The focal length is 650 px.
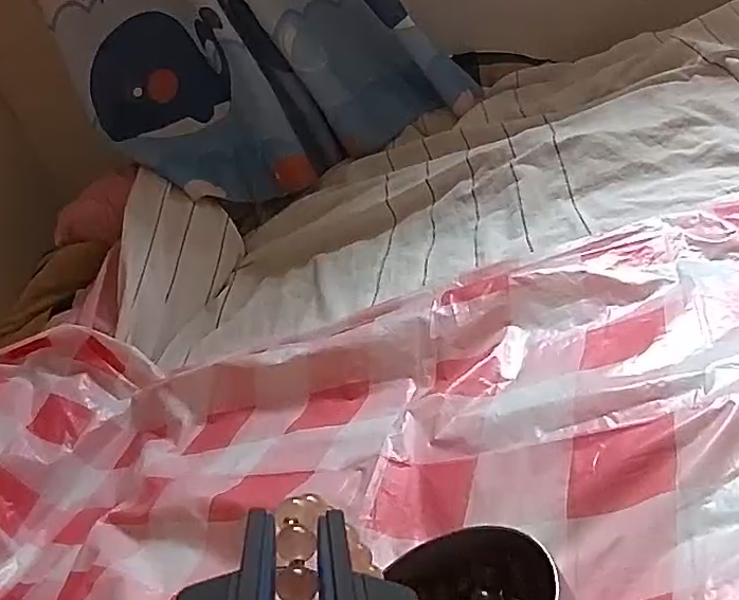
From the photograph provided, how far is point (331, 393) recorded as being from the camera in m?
0.51

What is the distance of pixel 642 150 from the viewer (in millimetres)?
624

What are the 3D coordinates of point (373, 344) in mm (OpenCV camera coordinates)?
(3, 35, 513)

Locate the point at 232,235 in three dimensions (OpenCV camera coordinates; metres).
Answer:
(-0.194, -0.094, 0.914)

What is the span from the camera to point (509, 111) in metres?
0.88

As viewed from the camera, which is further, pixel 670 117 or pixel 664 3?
pixel 664 3

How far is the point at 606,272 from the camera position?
455 mm

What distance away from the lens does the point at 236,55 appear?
89.7cm

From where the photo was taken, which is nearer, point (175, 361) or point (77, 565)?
point (77, 565)

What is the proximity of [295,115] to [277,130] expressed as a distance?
38 mm

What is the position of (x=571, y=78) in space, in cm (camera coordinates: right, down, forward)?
(29.1, -31.8, 86.5)

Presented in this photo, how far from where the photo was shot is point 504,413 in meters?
0.38

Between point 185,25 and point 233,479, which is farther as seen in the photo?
point 185,25

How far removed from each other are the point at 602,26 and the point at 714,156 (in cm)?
46.6

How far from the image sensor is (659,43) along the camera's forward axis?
0.79 metres

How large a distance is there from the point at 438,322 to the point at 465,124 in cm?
47.9

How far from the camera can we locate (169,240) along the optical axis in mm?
840

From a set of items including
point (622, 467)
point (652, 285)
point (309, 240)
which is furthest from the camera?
point (309, 240)

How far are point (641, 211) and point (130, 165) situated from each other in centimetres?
76.3

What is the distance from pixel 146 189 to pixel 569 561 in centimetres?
78.4

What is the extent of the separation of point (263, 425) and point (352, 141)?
56.5 centimetres

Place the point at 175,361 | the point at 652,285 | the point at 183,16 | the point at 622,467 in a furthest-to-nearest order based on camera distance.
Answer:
the point at 183,16
the point at 175,361
the point at 652,285
the point at 622,467

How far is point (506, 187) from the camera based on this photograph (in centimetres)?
69.8
